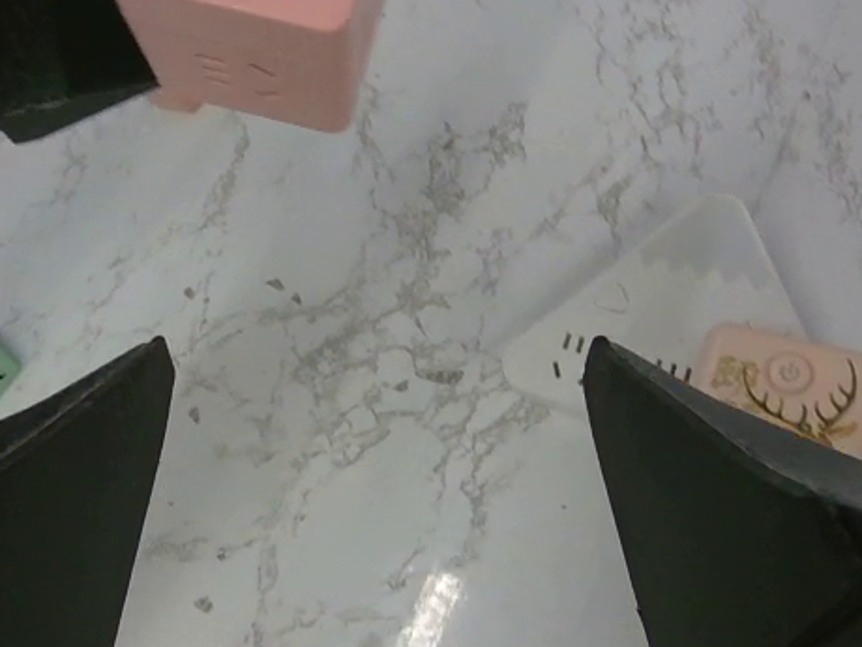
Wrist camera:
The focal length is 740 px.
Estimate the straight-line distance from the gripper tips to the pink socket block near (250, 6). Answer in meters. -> 0.086 m.
